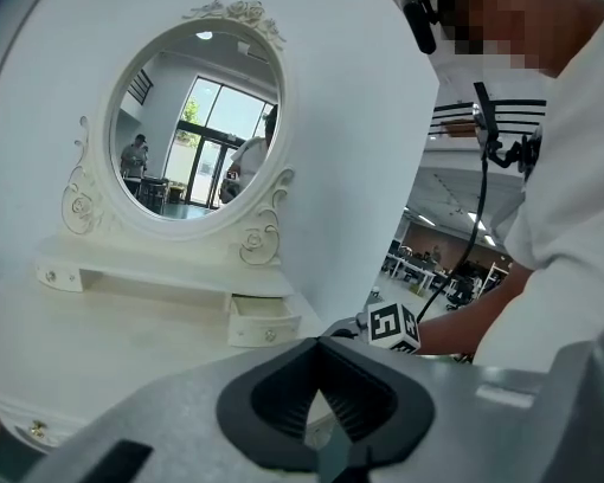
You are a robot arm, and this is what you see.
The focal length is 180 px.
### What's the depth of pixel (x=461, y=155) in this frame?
201.9 cm

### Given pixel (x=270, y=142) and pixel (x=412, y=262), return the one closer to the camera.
pixel (x=270, y=142)

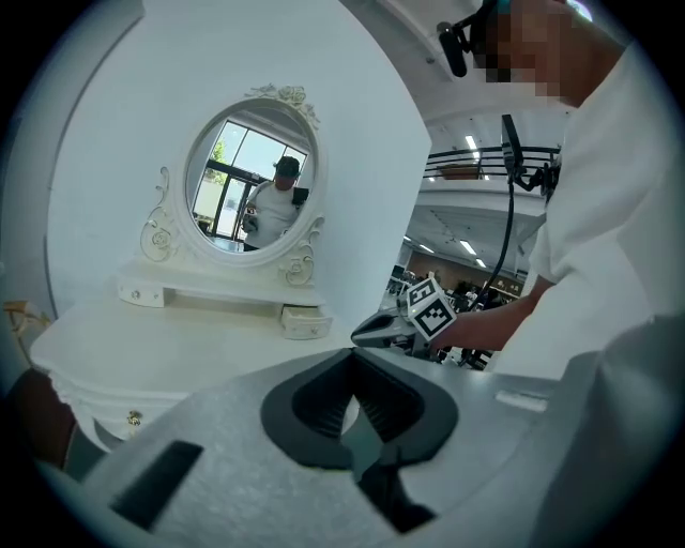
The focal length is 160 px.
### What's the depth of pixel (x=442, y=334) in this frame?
25.8 cm

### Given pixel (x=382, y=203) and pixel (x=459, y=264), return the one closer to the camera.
pixel (x=382, y=203)

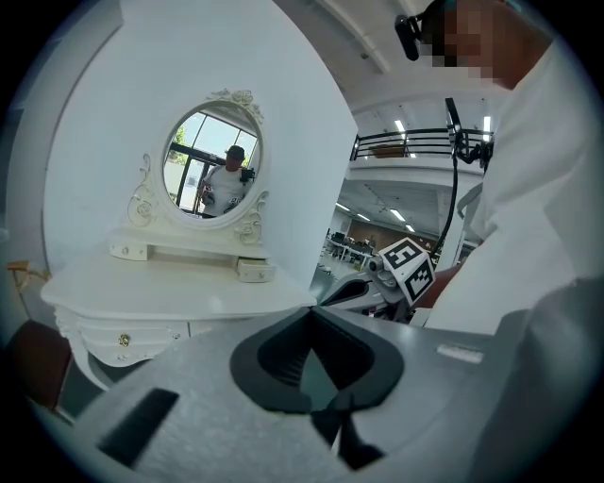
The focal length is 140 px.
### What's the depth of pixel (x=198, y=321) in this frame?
32.7 cm

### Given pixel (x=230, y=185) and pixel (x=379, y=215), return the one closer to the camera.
pixel (x=230, y=185)

